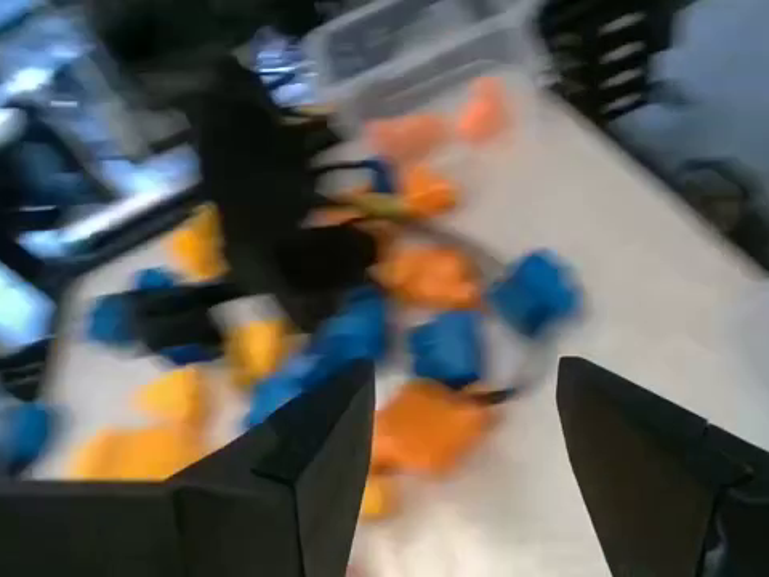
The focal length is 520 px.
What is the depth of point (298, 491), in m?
0.058
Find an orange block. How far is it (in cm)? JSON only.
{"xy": [430, 423], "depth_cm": 39.1}
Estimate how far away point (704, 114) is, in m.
1.689
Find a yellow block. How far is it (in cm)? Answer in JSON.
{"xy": [170, 399], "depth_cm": 50.5}
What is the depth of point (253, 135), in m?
0.223
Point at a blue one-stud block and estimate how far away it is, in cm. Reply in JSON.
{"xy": [534, 297], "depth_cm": 42.9}
